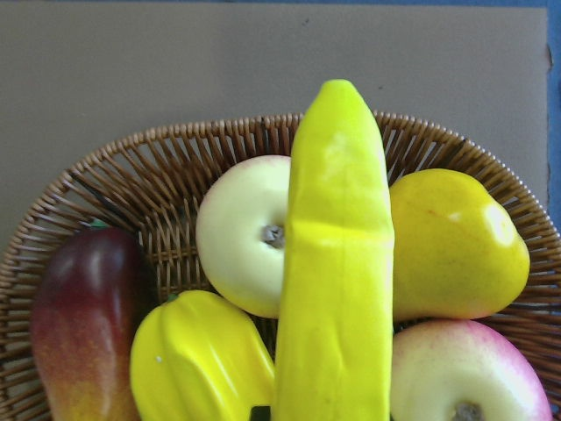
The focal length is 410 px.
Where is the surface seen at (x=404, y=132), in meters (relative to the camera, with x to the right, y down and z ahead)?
(0.073, -0.045, 0.239)

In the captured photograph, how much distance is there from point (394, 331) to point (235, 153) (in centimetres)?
13.5

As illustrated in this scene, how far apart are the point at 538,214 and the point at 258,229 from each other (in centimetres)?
15.8

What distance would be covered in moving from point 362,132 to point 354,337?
0.04 meters

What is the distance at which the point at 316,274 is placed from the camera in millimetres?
82

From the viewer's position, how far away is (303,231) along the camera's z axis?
0.09m

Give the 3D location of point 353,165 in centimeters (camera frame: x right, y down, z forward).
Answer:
(1.5, -0.9, 8.7)

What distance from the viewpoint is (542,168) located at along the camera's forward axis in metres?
0.27

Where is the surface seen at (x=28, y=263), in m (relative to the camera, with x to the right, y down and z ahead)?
(-0.145, 0.031, 0.231)

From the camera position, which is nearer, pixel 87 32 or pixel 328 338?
pixel 328 338

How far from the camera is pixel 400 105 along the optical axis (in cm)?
28.4

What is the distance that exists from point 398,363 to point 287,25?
239 millimetres

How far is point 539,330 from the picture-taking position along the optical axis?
0.23m

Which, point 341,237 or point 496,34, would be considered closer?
point 341,237

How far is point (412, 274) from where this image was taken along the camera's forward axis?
18.9cm

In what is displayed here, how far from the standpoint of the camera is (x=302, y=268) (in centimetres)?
8.4

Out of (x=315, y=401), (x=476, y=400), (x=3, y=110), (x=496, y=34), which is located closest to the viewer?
(x=315, y=401)

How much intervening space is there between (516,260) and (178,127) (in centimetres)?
19.2

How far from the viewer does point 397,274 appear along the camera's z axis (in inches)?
7.50

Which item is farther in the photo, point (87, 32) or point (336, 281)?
point (87, 32)

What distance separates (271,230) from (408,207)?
6.8 cm

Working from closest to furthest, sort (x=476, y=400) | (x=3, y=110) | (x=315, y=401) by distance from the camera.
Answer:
1. (x=315, y=401)
2. (x=476, y=400)
3. (x=3, y=110)

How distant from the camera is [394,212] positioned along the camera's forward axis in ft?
0.65
